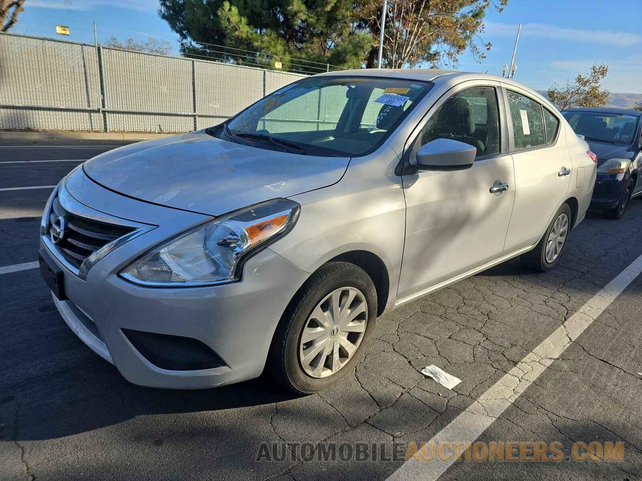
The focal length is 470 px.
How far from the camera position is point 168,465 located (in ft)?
6.51

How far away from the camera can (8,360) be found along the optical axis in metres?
2.58

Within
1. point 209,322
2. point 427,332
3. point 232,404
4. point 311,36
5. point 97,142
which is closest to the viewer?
point 209,322

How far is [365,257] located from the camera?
2.53m

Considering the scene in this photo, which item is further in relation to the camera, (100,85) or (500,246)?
(100,85)

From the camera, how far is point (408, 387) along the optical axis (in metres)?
2.67

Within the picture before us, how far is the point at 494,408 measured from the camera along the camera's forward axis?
8.33 feet

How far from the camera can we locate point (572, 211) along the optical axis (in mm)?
4598

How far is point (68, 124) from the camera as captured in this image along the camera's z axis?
14.8 m

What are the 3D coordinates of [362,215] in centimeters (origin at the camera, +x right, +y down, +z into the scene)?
(21, -13, 240)

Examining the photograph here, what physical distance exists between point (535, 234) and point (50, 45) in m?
15.0

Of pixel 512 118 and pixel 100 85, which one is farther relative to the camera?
pixel 100 85

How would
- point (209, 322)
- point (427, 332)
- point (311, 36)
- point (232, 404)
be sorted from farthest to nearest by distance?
point (311, 36) → point (427, 332) → point (232, 404) → point (209, 322)

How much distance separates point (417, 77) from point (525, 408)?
2.18 meters

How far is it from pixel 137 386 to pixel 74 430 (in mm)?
394

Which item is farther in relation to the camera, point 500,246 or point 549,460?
point 500,246

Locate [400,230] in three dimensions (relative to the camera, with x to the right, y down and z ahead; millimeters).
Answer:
(442, -55, 2623)

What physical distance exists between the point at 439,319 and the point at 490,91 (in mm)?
1705

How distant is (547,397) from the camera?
2660 millimetres

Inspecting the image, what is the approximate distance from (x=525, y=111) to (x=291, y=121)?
189cm

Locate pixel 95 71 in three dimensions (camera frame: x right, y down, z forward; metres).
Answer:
(-7.14, -5.35, 14.97)

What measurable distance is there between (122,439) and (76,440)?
189 mm

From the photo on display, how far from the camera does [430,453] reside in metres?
2.20
